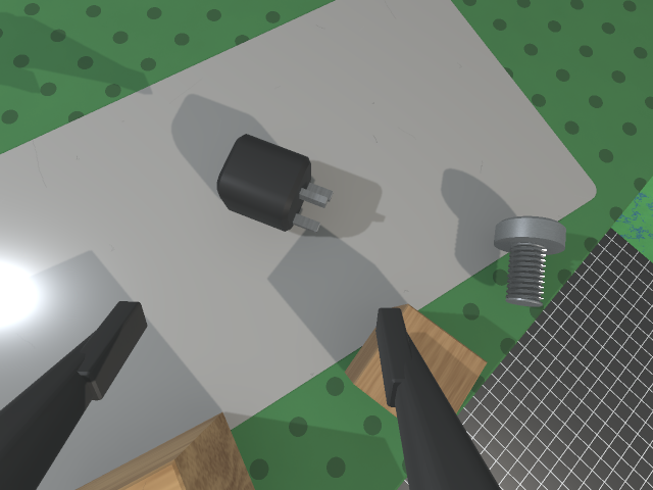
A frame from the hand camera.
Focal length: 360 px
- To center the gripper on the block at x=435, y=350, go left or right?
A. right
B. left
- A
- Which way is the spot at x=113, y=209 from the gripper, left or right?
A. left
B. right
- A
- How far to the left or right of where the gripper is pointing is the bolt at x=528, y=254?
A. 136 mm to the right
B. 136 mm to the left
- A
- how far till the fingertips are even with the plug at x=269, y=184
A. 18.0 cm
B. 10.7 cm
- B
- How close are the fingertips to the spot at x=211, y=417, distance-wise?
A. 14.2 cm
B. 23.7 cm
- A
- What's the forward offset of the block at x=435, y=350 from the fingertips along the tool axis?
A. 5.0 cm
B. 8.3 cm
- A
